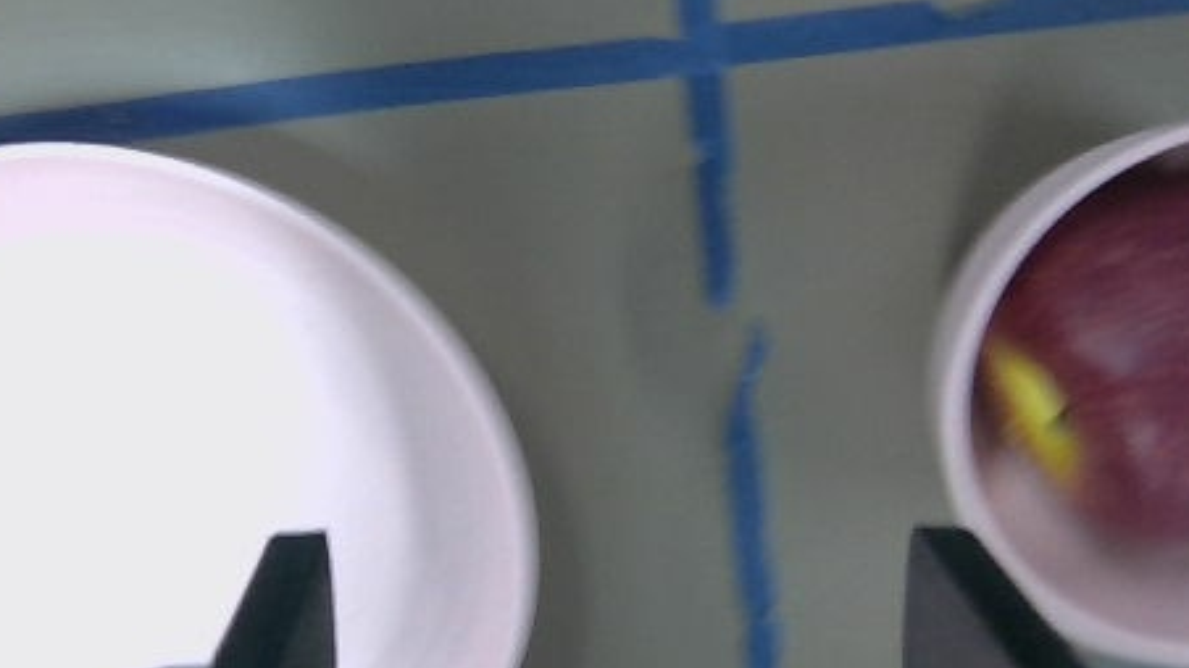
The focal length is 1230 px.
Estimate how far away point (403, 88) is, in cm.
28.7
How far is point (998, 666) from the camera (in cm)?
12.0
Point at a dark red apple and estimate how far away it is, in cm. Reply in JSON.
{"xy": [1169, 343], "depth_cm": 23.9}
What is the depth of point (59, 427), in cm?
30.6
